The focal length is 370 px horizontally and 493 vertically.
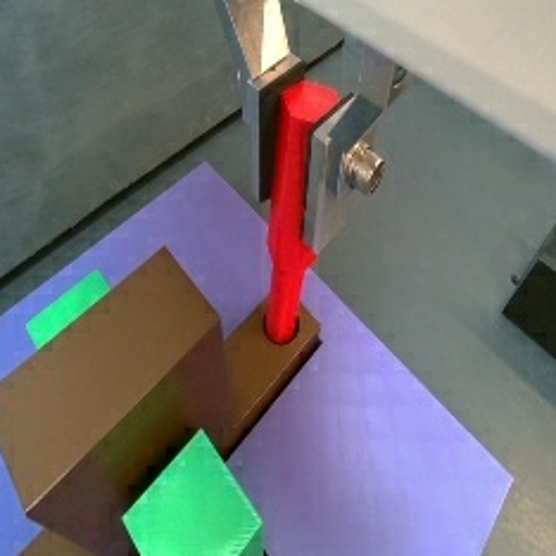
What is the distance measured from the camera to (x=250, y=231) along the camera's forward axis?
23.7 centimetres

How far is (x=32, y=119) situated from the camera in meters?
0.280

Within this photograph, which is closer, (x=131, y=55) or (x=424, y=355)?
(x=424, y=355)

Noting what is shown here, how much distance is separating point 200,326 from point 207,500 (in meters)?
0.040

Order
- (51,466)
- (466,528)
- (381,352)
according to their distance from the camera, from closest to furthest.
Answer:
(51,466)
(466,528)
(381,352)

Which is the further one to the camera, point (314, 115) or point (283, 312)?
point (283, 312)

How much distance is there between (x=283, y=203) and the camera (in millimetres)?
145

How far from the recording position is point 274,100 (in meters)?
0.133

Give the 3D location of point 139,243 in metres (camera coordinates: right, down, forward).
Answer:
(-0.086, -0.016, 0.229)

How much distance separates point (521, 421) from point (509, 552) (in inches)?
2.52

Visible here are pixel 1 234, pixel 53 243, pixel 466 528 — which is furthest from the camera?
pixel 53 243

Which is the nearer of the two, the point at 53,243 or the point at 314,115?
the point at 314,115

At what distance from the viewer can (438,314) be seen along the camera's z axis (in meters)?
0.279

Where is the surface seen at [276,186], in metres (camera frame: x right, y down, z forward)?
(-0.001, -0.027, 0.145)

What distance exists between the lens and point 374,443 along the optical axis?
6.99 inches

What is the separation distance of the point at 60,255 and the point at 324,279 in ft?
0.685

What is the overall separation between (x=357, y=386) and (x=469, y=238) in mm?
187

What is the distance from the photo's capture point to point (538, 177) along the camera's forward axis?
35.7 cm

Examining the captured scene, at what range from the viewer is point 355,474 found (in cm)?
17.1

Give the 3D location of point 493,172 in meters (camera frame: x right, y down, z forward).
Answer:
(0.207, -0.076, 0.358)

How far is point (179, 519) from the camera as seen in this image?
10.9 cm

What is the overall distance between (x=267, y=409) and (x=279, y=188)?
0.090m
